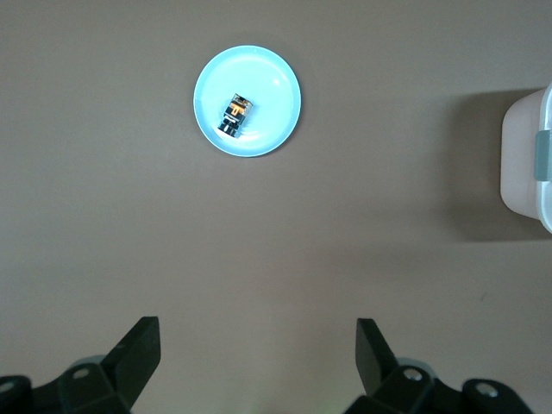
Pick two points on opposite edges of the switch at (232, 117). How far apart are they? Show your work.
Actual size ~ 6.6 cm
Edges: (224, 132), (244, 98)
Size in the image = sqrt((244 - 224)**2 + (132 - 98)**2) = 39 px
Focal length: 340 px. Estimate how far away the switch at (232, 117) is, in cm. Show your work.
Depth = focal length * actual size / size in the image = 340 * 6.6 / 39 = 57.5 cm
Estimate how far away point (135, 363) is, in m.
0.127
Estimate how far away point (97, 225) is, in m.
0.635
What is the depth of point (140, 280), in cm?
64.4
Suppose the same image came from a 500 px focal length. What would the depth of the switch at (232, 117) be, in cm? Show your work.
Depth = focal length * actual size / size in the image = 500 * 6.6 / 39 = 84.6 cm
